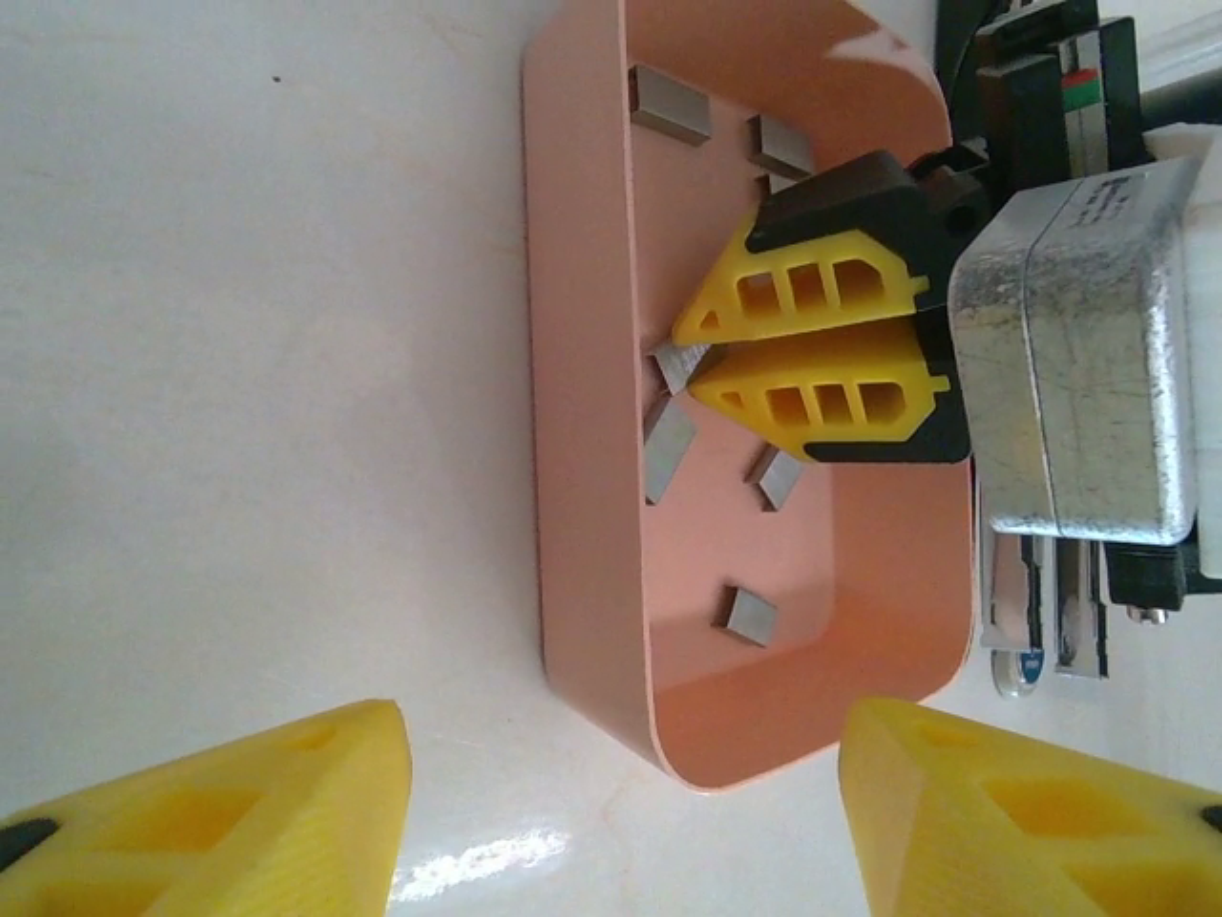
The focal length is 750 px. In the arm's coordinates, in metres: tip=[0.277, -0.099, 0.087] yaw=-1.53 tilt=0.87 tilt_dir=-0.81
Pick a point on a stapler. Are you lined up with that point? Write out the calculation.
Stapler: pixel (1081, 621)
Going straight down, the gripper lands at: (378, 659)
Offset right in the picture ≈ 0.295 m
Offset up in the picture ≈ -0.019 m (measured parallel to the ground, though from here the point appears above the landing spot)
Picture right, in the arm's axes = (cos(yaw), sin(yaw)) = (cos(-1.53), sin(-1.53)) = (0.041, -0.999)
Picture up, in the arm's axes = (-sin(yaw), cos(yaw)) = (0.999, 0.041)
Move = offset right * picture right + offset up * picture up = 0.295 * (0.041, -0.999) + (-0.019) * (0.999, 0.041) = (-0.007, -0.295) m
New position = tip + move = (0.277, -0.099) + (-0.007, -0.295) = (0.270, -0.394) m
Distance to move = sqrt((-0.007)^2 + (-0.295)^2) = 0.295 m
Lined up (within 0.02 m)? 0.295 >= 0.02, so no
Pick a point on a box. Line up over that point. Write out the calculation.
Box: pixel (583, 480)
Going straight down, the gripper lands at: (378, 659)
Offset right in the picture ≈ 0.031 m
Offset up in the picture ≈ 0.035 m
Picture right, in the arm's axes = (cos(yaw), sin(yaw)) = (cos(-1.53), sin(-1.53)) = (0.041, -0.999)
Picture up, in the arm's axes = (-sin(yaw), cos(yaw)) = (0.999, 0.041)
Move = offset right * picture right + offset up * picture up = 0.031 * (0.041, -0.999) + 0.035 * (0.999, 0.041) = (0.036, -0.030) m
New position = tip + move = (0.277, -0.099) + (0.036, -0.030) = (0.313, -0.129) m
Distance to move = sqrt(0.036^2 + (-0.030)^2) = 0.047 m
Lined up to begin with (within 0.02 m)? 0.047 >= 0.02, so no
